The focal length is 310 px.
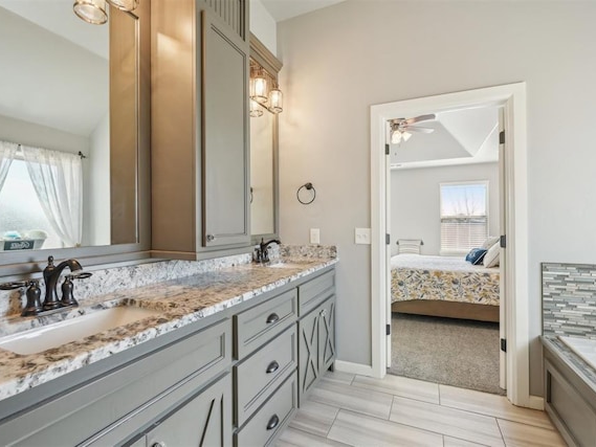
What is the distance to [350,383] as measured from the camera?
2422 mm

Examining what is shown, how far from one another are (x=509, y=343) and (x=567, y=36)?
6.80 feet

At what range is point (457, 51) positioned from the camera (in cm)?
230

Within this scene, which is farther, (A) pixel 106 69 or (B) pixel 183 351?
(A) pixel 106 69

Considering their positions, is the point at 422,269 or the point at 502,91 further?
the point at 422,269

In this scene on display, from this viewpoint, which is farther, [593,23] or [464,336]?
[464,336]

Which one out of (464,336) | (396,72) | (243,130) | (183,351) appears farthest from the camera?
(464,336)

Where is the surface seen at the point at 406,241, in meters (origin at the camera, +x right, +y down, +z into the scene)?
(2.40, 0.39, 6.96)

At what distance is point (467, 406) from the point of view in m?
2.13

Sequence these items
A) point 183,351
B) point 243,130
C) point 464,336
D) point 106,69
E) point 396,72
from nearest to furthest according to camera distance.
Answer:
point 183,351
point 106,69
point 243,130
point 396,72
point 464,336

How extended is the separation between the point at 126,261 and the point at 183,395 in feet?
2.36

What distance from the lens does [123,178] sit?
1505 mm

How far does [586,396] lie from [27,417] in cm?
221

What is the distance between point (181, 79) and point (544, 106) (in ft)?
7.45

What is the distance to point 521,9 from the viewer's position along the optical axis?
7.05 ft

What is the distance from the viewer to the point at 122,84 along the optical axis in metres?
1.50

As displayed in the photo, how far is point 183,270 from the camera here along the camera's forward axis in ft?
5.85

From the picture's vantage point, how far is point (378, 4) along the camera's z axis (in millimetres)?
2523

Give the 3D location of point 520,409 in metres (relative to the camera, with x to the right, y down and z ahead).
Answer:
(1.47, 1.24, 2.11)

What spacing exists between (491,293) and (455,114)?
7.34 feet

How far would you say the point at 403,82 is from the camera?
2446 millimetres

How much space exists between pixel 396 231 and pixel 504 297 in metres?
4.93

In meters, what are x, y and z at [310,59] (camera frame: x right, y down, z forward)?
(0.11, -1.45, 2.75)
